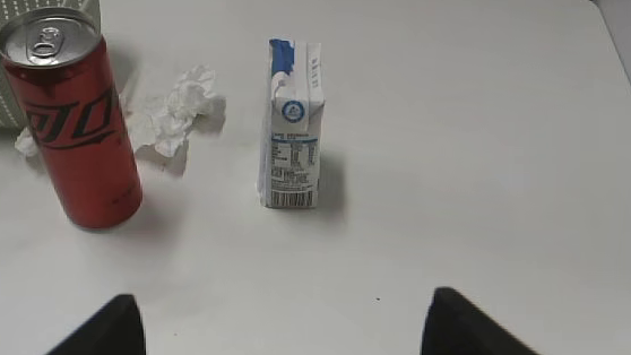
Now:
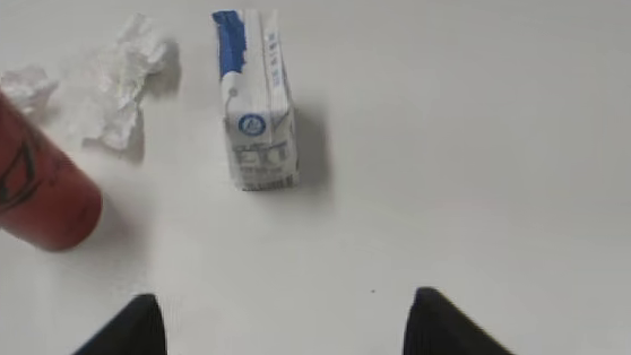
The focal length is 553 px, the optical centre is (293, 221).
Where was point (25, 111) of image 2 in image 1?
hidden
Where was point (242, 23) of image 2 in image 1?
[292, 48]
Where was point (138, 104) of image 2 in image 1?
[186, 135]
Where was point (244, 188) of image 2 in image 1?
[268, 203]
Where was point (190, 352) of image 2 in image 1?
[198, 327]
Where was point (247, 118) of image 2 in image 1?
[290, 104]
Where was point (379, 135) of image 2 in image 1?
[389, 182]
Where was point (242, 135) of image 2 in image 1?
[283, 120]
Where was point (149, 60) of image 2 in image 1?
[205, 95]
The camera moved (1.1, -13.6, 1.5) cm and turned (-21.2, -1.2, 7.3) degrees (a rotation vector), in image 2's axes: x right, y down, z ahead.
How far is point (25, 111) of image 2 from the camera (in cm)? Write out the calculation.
Match in image 1: hidden, so can't triangulate
Depth by eye ≈ 37.1 cm
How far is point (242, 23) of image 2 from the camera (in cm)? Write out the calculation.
Match in image 1: (292, 48)
Lens distortion: small
With the camera's turn undone = (292, 48) rotated by (21.2, 1.2, -7.3) degrees = (263, -218)
Parallax in y = -218 − 23 = -241 px
Pixels from centre = -218 − 221 = -439 px
Depth = (focal length × move down − pixels from centre × move ahead) / parallax = (553 × (-13.6) − (-439) × 1.5) / (-241) = (-7520.8 − (-658.5)) / (-241) = -6862.3 / (-241) = 28.5 cm
